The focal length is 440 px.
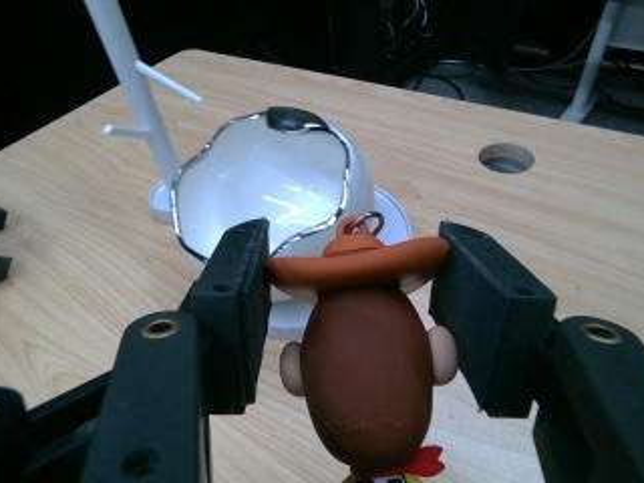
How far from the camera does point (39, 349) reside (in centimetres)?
32.2

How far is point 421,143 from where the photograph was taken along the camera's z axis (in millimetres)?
445

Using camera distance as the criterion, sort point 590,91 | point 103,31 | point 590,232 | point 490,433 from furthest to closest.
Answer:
point 590,91
point 590,232
point 103,31
point 490,433

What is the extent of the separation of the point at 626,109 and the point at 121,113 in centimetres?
165.7

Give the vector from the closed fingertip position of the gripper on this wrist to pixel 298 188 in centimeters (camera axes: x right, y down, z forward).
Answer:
(-2.6, -4.8, 22.8)

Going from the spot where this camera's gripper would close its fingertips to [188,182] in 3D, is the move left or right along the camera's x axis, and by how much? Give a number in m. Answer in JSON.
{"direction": "left", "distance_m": 0.102}

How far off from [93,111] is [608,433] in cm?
68.1

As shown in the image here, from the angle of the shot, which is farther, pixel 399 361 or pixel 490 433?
pixel 490 433

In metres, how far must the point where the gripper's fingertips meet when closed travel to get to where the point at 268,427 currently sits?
0.186

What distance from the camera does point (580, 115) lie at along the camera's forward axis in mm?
1467

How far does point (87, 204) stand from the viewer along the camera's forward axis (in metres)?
0.446

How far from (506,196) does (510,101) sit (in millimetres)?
1440

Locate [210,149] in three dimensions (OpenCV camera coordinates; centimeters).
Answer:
(-8.1, -6.6, 31.5)

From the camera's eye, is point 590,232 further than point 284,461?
Yes

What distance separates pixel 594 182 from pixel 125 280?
40.5 centimetres

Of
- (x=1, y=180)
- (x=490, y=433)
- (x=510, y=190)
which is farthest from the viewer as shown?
(x=1, y=180)

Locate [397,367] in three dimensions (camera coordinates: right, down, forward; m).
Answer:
(0.014, 0.023, 0.079)

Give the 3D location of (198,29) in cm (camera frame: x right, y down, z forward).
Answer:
(-34.9, -59.9, 122.5)

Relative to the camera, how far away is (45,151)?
21.04 inches

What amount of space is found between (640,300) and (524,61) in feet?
5.999

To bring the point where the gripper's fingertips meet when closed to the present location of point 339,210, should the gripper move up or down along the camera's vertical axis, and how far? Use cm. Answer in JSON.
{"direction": "up", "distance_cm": 2.4}

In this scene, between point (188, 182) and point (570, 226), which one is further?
point (570, 226)

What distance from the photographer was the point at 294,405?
26.9 cm

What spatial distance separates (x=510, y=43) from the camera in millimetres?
1378

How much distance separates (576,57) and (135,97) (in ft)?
6.075

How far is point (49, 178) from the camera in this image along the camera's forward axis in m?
0.491

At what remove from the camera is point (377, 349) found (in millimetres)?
80
